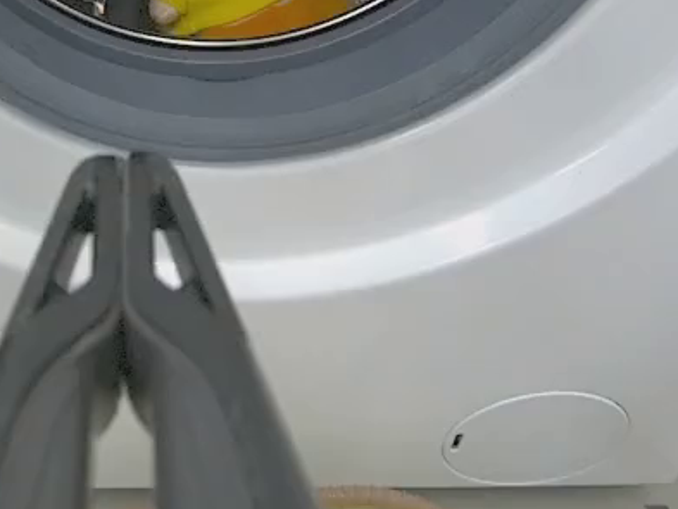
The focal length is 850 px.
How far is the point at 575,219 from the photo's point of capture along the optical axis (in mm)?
457

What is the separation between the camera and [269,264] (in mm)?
471

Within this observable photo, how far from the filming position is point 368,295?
476 millimetres

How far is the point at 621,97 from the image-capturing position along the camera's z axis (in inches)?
16.97

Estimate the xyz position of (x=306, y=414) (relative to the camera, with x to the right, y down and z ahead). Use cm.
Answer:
(-2.2, 10.0, 55.1)

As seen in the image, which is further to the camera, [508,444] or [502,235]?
[508,444]

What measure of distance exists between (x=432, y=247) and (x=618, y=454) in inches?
9.71

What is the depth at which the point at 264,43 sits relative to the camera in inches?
18.49

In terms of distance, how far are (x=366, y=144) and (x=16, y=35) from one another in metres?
0.18

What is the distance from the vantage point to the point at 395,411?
56.2 cm

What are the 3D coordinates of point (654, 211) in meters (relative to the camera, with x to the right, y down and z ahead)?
(0.153, -0.023, 0.460)

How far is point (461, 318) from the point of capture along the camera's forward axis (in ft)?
1.65

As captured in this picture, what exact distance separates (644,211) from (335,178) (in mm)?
152

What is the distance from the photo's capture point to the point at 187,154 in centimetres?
41.5

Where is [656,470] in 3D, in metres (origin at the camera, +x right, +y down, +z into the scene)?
(0.212, 0.145, 0.648)

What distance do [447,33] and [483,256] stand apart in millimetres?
120

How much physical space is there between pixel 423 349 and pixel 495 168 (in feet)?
0.40

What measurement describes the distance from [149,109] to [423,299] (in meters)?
0.18

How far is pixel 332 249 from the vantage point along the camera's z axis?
471mm
